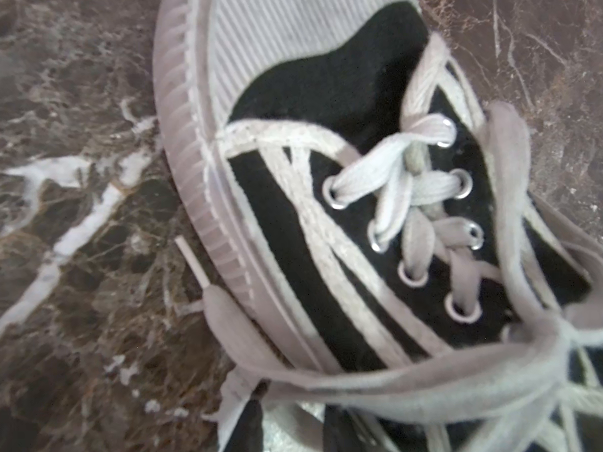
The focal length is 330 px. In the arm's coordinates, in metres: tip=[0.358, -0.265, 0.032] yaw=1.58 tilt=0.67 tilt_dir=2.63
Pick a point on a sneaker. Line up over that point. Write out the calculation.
Sneaker: at (309, 125)
Where the gripper would land: (267, 397)
Error right in the picture ≈ 0.001 m
Error up in the picture ≈ 0.075 m
Picture right, in the arm's axes = (cos(yaw), sin(yaw)) = (cos(1.58), sin(1.58)) = (-0.009, 1.000)
Picture up, in the arm's axes = (-sin(yaw), cos(yaw)) = (-1.000, -0.009)
Move = error right * picture right + error up * picture up = 0.001 * (-0.009, 1.000) + 0.075 * (-1.000, -0.009) = (-0.075, 0.000) m
Target = tip + move = (0.358, -0.265) + (-0.075, 0.000) = (0.283, -0.265) m
Length of the move = sqrt((-0.075)^2 + 0.000^2) = 0.075 m
Lined up before moving (within 0.02 m)? 0.075 >= 0.02, so no
